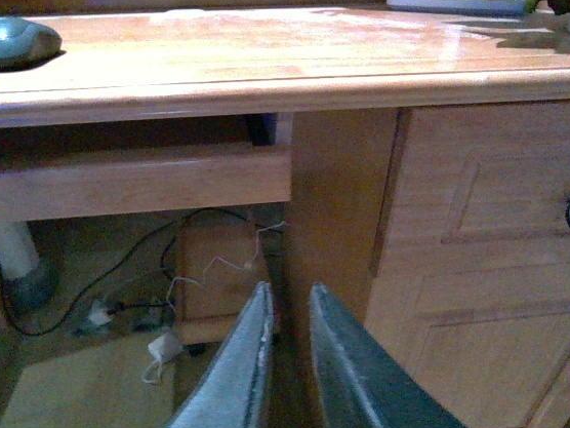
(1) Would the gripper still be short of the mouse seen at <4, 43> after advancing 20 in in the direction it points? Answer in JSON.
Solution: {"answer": false}
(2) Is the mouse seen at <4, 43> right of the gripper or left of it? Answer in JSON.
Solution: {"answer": "left"}
